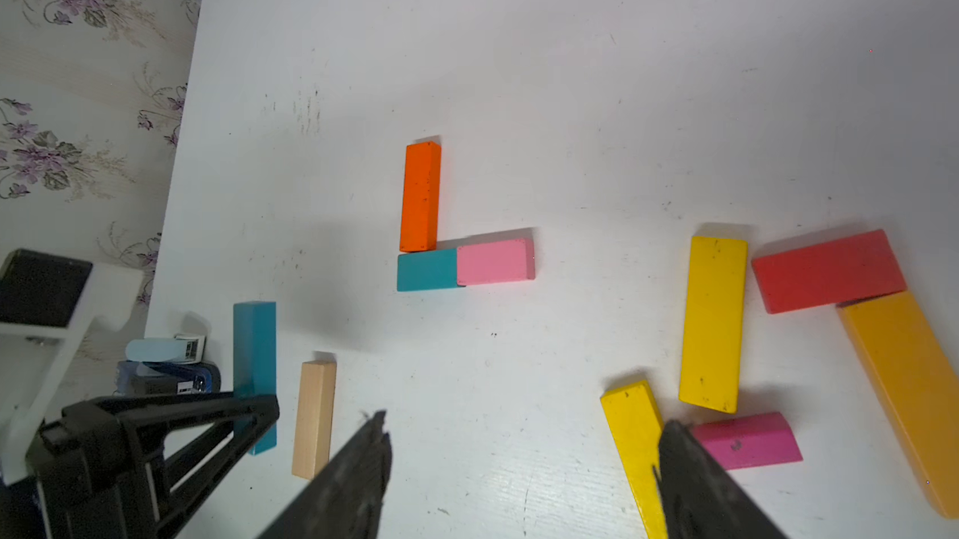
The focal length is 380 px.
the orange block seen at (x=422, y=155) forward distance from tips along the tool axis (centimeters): 26
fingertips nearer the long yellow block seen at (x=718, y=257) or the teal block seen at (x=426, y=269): long yellow block
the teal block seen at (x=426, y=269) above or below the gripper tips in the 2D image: above
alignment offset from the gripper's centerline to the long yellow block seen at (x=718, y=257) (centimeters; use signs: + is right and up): [11, -3]
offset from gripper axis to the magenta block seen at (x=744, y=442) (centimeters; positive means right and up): [11, -9]
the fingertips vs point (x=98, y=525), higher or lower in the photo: higher
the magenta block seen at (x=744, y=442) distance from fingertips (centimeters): 16
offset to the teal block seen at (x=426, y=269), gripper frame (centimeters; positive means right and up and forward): [-7, -8, 20]
